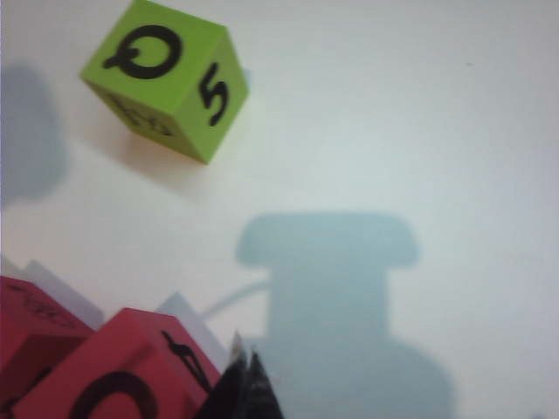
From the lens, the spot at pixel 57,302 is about 7.8 in away.
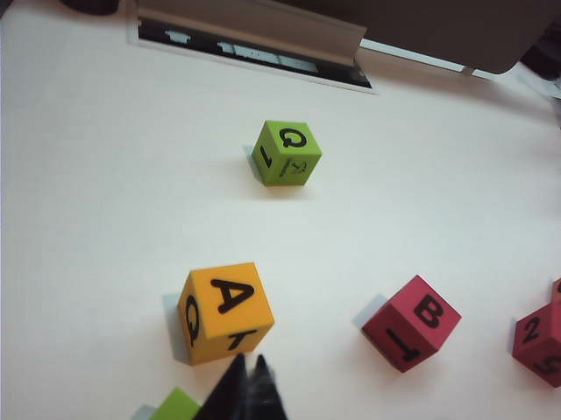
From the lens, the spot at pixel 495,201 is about 23.2 in away.
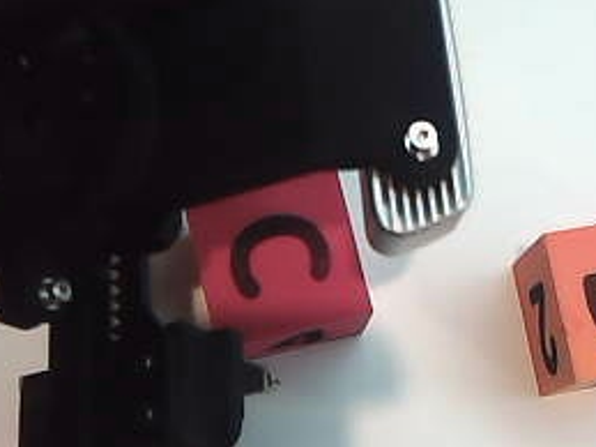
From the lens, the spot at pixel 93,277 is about 9.3 in away.
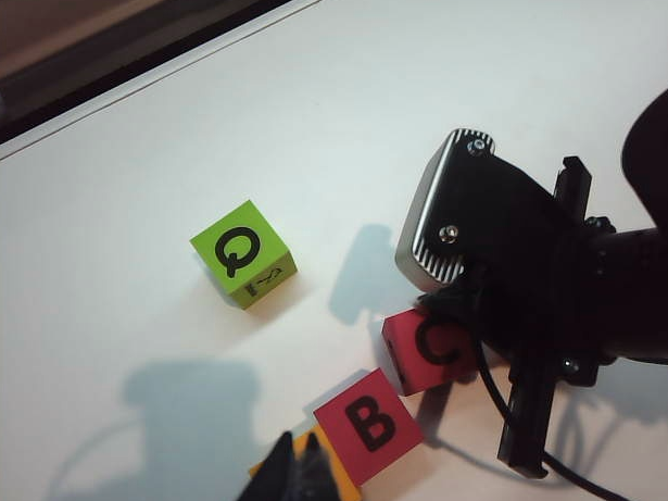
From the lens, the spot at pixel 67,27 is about 18.9 in away.
